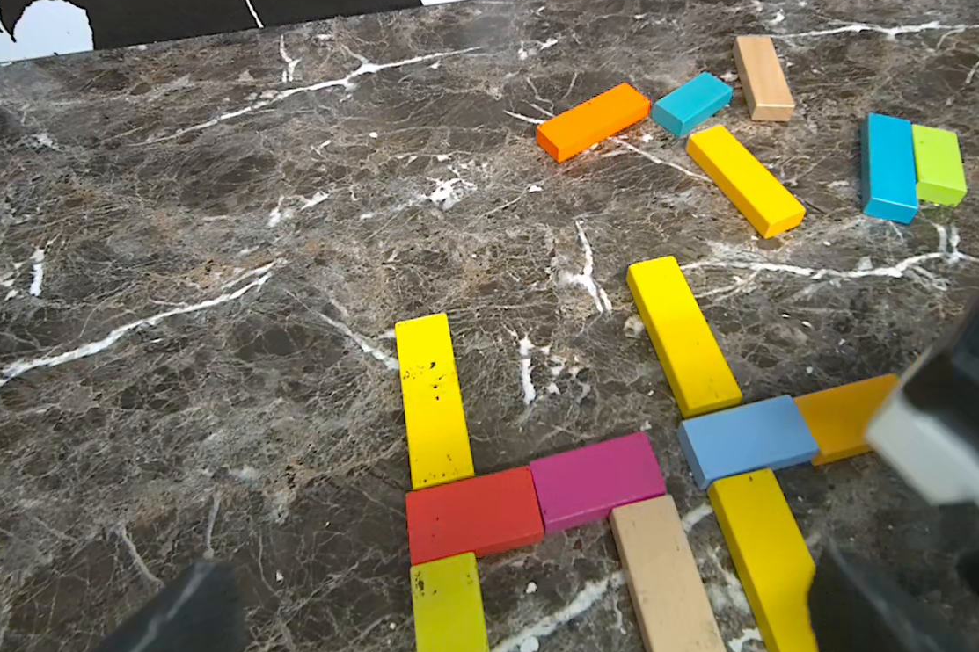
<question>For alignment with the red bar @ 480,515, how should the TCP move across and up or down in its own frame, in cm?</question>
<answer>1.6 cm left and 13.6 cm down</answer>
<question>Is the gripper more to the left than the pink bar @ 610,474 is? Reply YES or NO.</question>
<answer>YES</answer>
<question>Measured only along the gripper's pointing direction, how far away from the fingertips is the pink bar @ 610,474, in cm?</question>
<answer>14.2 cm</answer>
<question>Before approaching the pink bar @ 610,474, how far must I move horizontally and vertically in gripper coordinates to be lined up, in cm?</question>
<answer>4.5 cm right and 12.9 cm down</answer>
